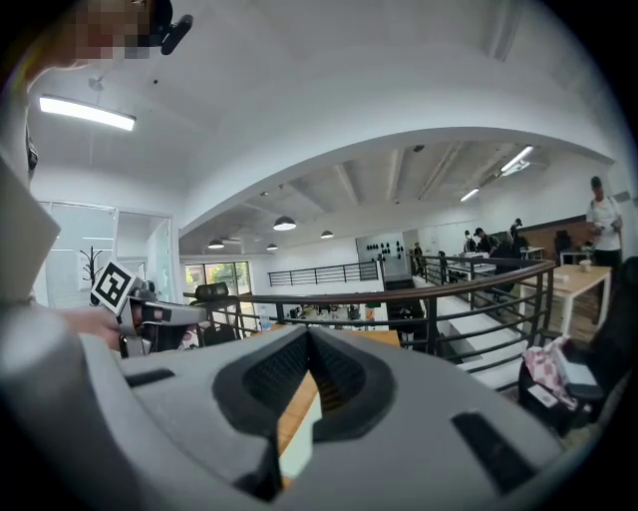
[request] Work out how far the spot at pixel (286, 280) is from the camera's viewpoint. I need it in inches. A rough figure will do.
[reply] 309
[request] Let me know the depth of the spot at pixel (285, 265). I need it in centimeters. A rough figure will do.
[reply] 810
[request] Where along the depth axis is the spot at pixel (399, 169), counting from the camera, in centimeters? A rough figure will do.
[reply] 344
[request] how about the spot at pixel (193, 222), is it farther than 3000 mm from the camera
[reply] no
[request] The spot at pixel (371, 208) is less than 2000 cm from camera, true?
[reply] yes
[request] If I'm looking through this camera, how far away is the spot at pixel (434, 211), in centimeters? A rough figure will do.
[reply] 527
